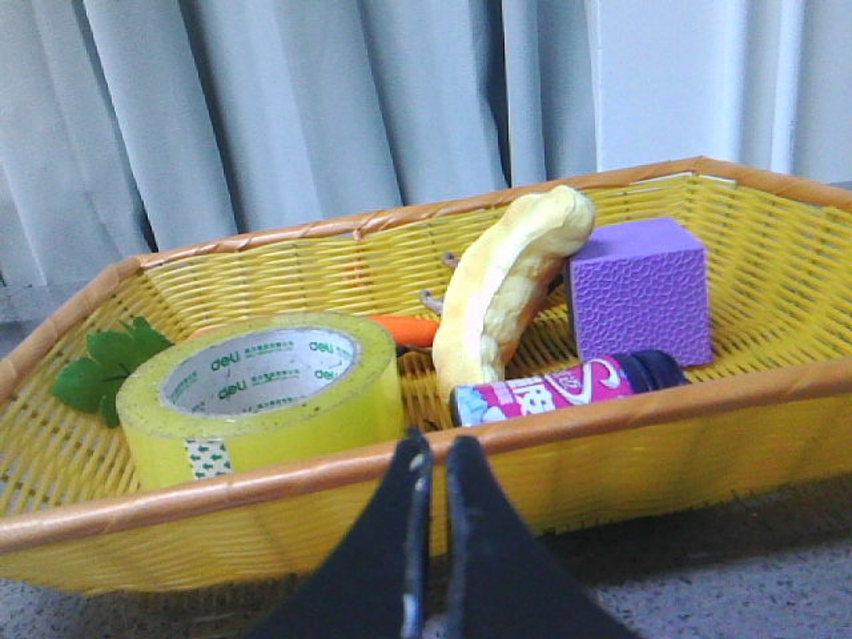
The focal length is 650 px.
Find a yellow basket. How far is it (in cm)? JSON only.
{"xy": [558, 461], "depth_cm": 18.6}
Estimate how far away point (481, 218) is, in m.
0.43
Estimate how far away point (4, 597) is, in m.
0.24
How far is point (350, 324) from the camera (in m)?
0.30
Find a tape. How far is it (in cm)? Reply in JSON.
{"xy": [261, 390], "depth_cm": 31.0}
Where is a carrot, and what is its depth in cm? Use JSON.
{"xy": [404, 328], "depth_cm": 35.2}
